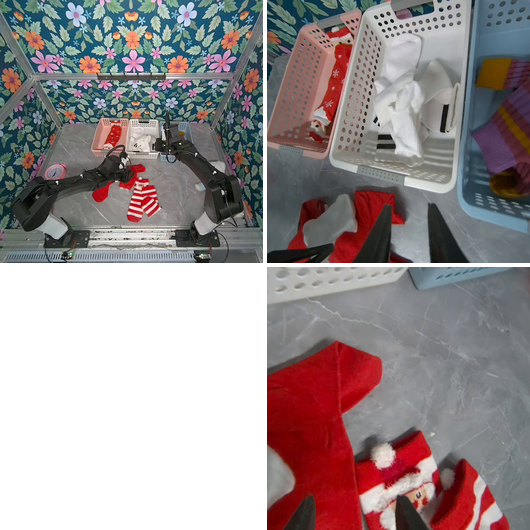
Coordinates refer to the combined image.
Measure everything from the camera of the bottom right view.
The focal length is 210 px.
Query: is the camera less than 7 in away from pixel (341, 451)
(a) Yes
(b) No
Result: a
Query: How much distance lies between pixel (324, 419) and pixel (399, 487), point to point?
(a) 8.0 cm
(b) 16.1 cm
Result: a
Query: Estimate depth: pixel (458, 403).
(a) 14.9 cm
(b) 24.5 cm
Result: b
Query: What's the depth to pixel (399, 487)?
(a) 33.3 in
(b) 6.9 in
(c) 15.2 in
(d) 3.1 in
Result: b
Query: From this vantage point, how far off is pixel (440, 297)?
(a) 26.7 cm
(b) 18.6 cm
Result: a
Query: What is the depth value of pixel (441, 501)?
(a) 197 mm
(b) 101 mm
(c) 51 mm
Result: a
